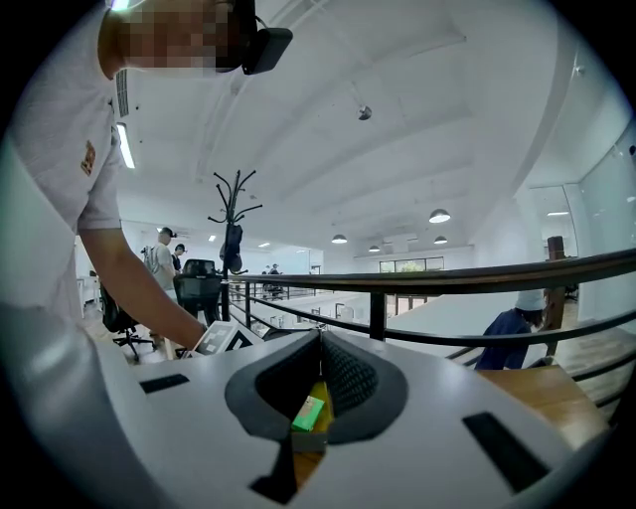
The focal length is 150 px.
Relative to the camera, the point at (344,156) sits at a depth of 3.681 m.
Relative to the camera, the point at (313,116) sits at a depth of 2.490 m.
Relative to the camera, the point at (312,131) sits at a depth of 2.887 m.
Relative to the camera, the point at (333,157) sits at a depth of 3.732 m.
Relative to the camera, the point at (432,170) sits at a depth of 3.610 m.
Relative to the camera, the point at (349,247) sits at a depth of 8.421 m.
